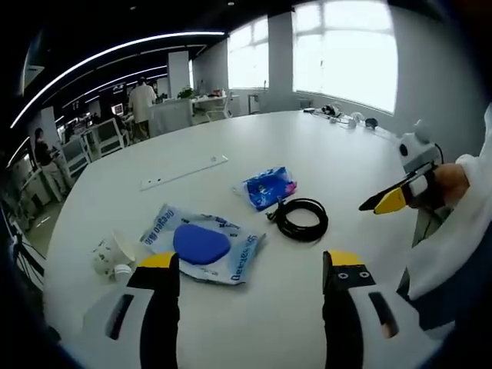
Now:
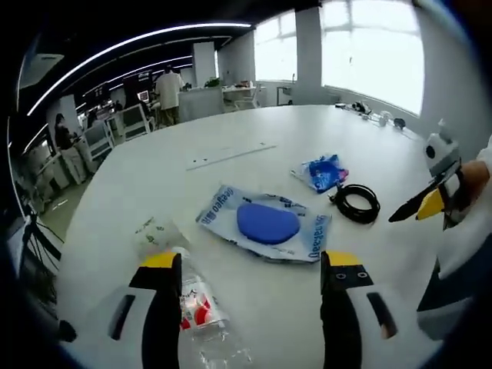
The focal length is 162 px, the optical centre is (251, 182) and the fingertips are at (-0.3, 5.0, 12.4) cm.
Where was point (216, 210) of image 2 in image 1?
[157, 231]
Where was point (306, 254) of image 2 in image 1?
[229, 276]
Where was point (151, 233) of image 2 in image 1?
[102, 252]
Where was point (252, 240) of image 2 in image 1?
[184, 260]
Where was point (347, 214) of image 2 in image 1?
[287, 232]
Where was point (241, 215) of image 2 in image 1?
[177, 236]
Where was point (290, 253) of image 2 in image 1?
[214, 274]
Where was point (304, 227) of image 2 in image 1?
[234, 249]
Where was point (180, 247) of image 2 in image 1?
[124, 265]
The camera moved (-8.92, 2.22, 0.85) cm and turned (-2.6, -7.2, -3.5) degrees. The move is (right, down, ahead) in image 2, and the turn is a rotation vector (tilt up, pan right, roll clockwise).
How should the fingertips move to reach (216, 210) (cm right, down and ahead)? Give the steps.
Same point in image 1: (157, 231)
Lens distortion: too large to triangulate
Estimated depth ≈ 28.3 cm
Right of the camera = (x - centre x) · depth / focal length = (216 - 251) · 28.3 / 162 = -6.1 cm
Down from the camera = (y - centre y) · depth / focal length = (210 - 182) · 28.3 / 162 = 4.9 cm
Offset = (right, down, depth) - fingertips = (-6.1, 4.9, 28.3) - (-0.3, 5.0, 12.4) = (-5.8, -0.1, 15.9) cm
If I closed now, would that point be between the fingertips? no
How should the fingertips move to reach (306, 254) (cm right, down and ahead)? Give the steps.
Same point in image 1: (229, 276)
Lens distortion: too large to triangulate
Estimated depth ≈ 20.1 cm
Right of the camera ≈ 7.7 cm
Down from the camera ≈ 10.1 cm
Offset = (right, down, depth) - fingertips = (7.7, 10.1, 20.1) - (-0.3, 5.0, 12.4) = (8.0, 5.1, 7.7) cm
If I closed now, would that point be between the fingertips? no
